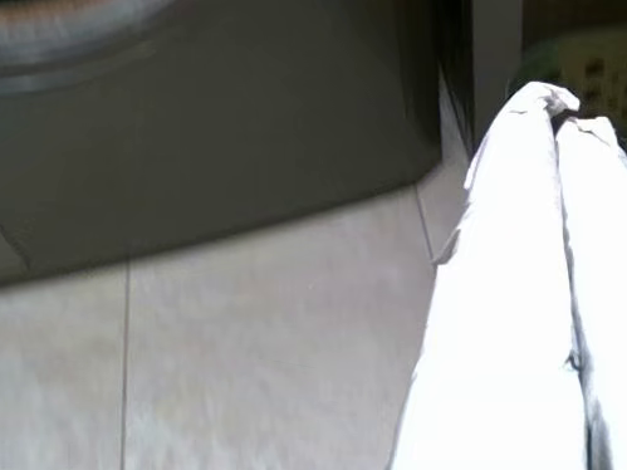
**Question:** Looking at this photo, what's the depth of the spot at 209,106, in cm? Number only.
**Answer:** 78.2

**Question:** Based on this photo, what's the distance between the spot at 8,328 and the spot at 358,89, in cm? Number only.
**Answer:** 45.4

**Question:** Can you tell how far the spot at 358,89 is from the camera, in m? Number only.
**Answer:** 0.799

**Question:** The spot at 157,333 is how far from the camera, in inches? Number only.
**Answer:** 35.8

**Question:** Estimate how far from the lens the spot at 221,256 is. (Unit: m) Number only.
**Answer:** 0.953

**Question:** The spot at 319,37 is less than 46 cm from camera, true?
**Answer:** No.

